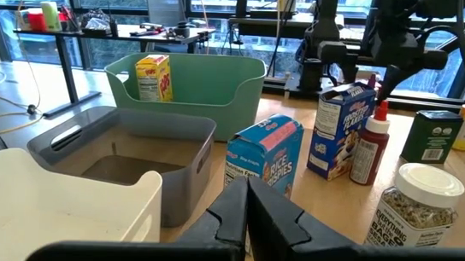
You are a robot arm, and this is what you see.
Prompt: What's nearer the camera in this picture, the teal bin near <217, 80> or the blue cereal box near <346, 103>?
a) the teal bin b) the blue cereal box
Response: b)

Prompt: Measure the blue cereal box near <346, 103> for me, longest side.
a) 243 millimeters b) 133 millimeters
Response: b)

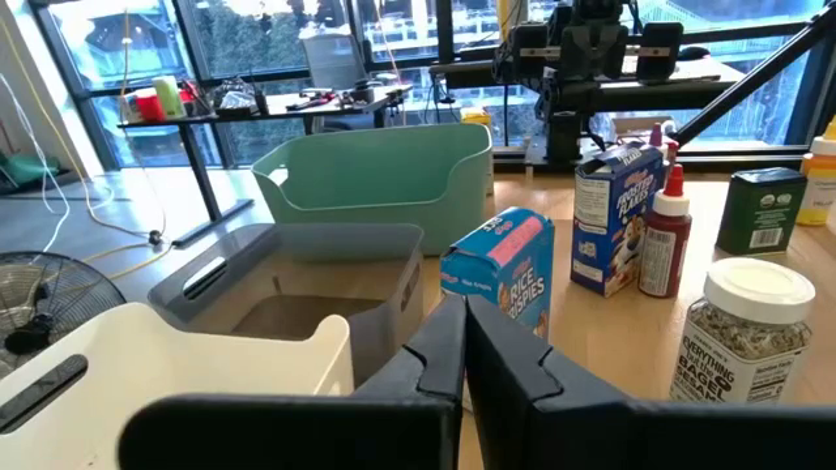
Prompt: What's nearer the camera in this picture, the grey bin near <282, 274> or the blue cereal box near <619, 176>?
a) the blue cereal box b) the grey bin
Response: a)

